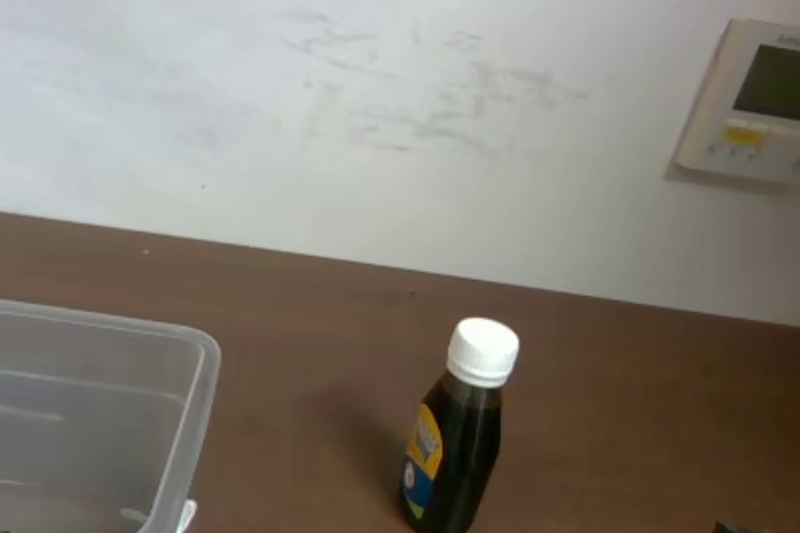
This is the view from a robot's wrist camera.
Tell me if the white cap seen at <487, 342> would slide into a 1 centimeter opening without touching the sides. Reply YES or NO. -> NO
Is the dark bottle seen at <451, 461> nearer the camera than the thermostat seen at <784, 77>, or is it the reverse? -> the dark bottle
